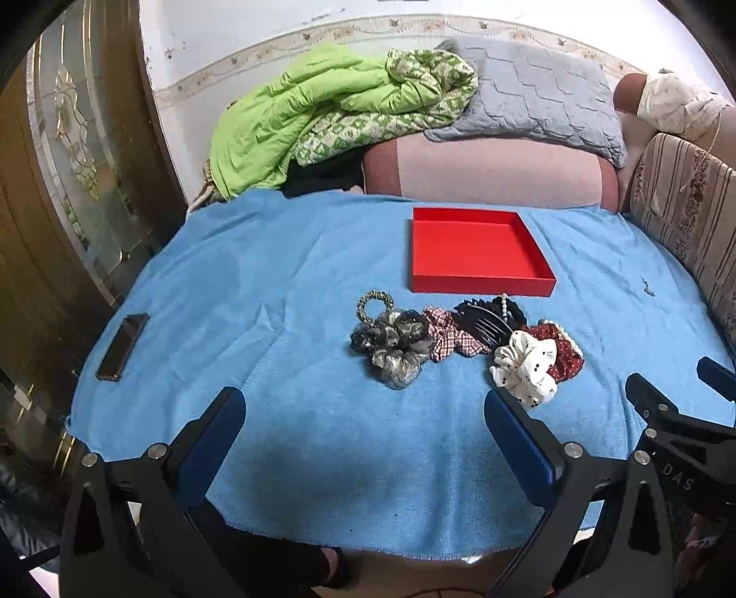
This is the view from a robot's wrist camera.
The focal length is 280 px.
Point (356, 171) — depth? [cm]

74.5

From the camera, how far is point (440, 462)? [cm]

23.8

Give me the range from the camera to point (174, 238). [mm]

661

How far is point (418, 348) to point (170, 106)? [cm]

136.4

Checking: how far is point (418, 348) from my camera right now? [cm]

31.1

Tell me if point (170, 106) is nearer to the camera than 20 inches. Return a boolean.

False

